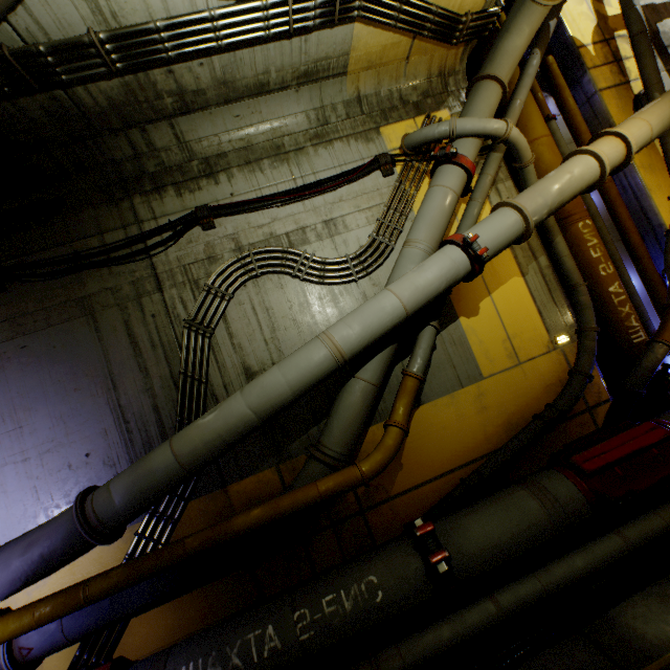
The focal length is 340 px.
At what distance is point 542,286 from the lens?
555 cm

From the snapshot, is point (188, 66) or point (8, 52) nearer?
point (8, 52)

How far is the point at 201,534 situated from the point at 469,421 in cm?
389

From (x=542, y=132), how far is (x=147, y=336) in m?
7.15

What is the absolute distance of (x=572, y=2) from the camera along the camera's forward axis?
645 cm

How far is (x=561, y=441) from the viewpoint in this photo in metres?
5.21

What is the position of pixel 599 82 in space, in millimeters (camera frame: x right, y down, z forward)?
(4932, -4717, 6250)

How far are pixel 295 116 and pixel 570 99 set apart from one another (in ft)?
16.7

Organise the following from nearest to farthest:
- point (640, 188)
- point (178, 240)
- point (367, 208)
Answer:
point (178, 240), point (367, 208), point (640, 188)

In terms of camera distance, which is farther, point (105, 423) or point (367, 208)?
point (367, 208)

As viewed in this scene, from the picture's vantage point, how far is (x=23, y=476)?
4410 millimetres

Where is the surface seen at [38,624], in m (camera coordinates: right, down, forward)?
(-2.93, 2.85, 3.30)

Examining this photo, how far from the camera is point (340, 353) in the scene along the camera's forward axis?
3840 mm

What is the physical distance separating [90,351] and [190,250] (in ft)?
6.50

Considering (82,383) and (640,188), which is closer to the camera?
(82,383)

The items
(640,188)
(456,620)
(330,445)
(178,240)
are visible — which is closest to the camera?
(456,620)

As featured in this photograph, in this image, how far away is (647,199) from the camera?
6062mm

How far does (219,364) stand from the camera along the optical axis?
4855 millimetres

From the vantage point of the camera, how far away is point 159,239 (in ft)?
16.5

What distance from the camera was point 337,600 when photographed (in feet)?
11.5

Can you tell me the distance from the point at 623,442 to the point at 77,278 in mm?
7629

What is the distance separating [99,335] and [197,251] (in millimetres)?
1807

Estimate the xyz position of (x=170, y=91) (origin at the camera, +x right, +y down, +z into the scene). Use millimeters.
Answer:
(-2201, -3250, 4473)
